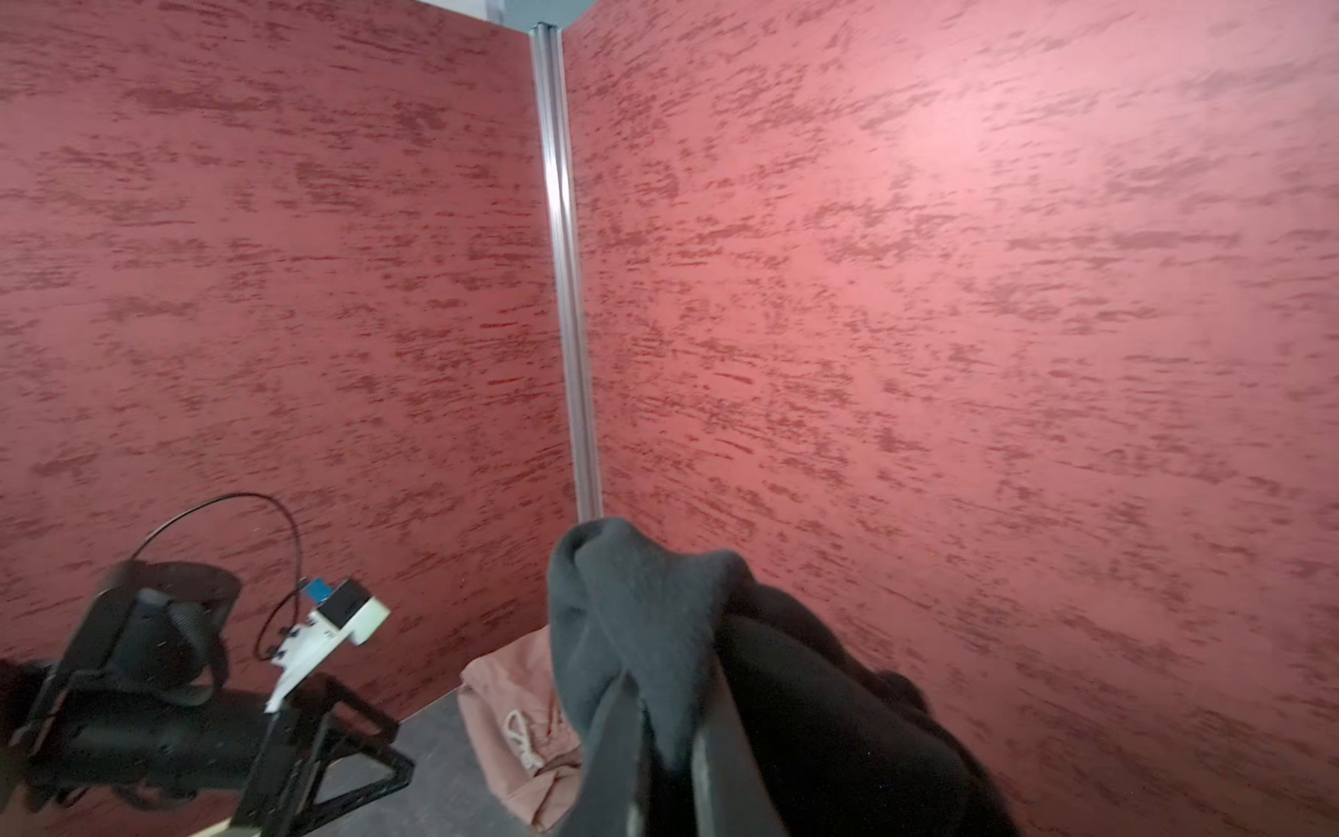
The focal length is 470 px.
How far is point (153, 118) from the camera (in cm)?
50.2
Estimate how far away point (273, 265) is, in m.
0.58
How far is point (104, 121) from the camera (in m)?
0.48
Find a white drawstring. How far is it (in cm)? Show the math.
Pixel: (518, 734)
Edge pixels: (508, 713), (540, 770)
Span in the image = sqrt((540 - 508)^2 + (770 - 713)^2) = 65 px
Real span ≈ 8.9 cm
Depth = focal length * real span / span in the image = 470 * 8.9 / 65 = 64.4 cm
